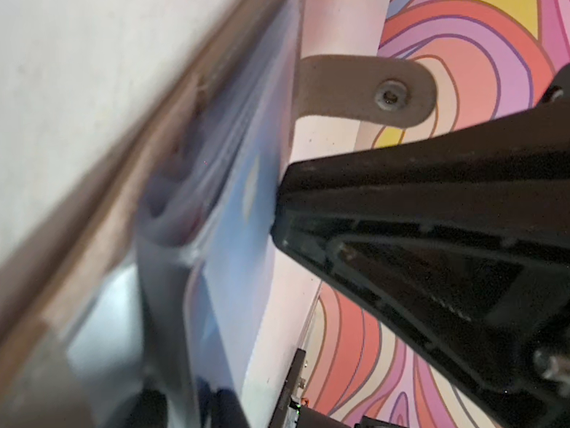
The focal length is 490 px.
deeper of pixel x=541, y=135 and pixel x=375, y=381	Pixel x=375, y=381
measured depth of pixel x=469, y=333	14cm
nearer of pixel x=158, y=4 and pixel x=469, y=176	Pixel x=158, y=4
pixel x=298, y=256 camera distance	13cm
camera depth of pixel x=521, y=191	12cm
